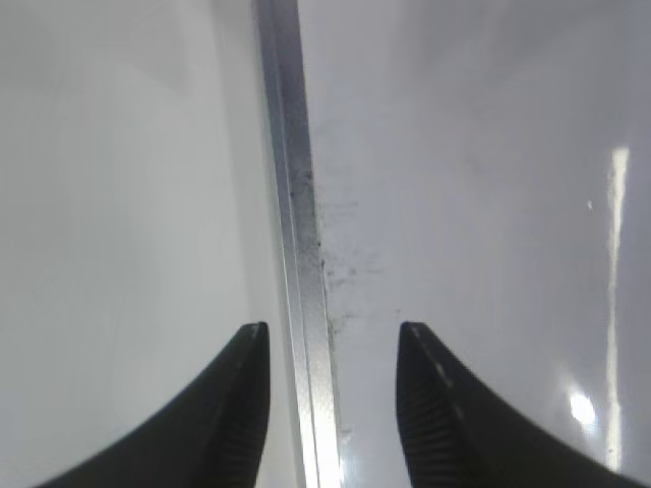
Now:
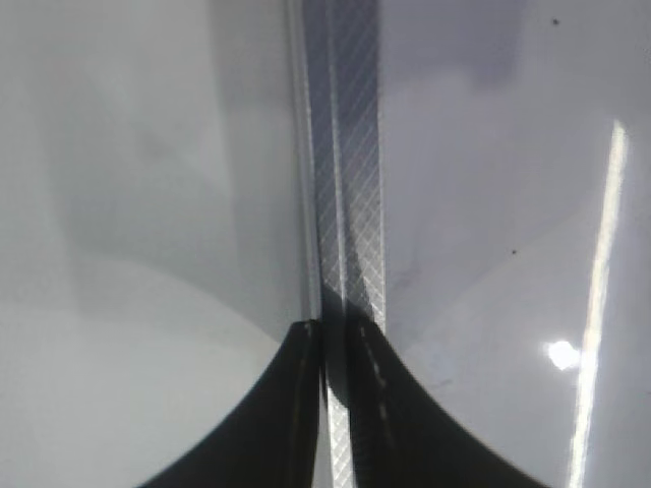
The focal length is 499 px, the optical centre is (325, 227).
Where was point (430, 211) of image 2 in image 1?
[338, 93]
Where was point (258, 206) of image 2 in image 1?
[233, 83]
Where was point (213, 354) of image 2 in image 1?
[206, 179]
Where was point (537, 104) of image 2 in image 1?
[397, 29]
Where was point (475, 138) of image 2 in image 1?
[361, 48]
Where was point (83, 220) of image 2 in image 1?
[135, 83]
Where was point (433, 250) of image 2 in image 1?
[342, 119]
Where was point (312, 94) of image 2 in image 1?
[262, 16]
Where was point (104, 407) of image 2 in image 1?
[140, 208]
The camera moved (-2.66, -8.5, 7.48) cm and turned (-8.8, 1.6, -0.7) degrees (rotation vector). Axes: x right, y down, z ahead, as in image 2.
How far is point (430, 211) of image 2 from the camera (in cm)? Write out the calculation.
Match in image 1: (338, 93)
Lens distortion: small
Without the rotation = (338, 93) rotated by (8.8, -1.6, 0.7) degrees = (327, 7)
Parallax in y = 7 - 211 = -204 px
Pixels from centre = 7 - 227 = -220 px
Depth = (focal length * move down - pixels from centre * move ahead) / parallax = (499 * (-8.5) - (-220) * 7.48) / (-204) = (-4241.5 - (-1645.6)) / (-204) = -2595.9 / (-204) = 12.7 cm
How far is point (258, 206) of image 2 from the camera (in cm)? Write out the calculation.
Match in image 1: (233, 83)
Lens distortion: small
Without the rotation = (233, 83) rotated by (8.8, -1.6, 0.7) degrees = (215, -7)
Parallax in y = -7 - 206 = -213 px
Pixels from centre = -7 - 227 = -234 px
Depth = (focal length * move down - pixels from centre * move ahead) / parallax = (499 * (-8.5) - (-234) * 7.48) / (-213) = (-4241.5 - (-1750.32)) / (-213) = -2491.18 / (-213) = 11.7 cm
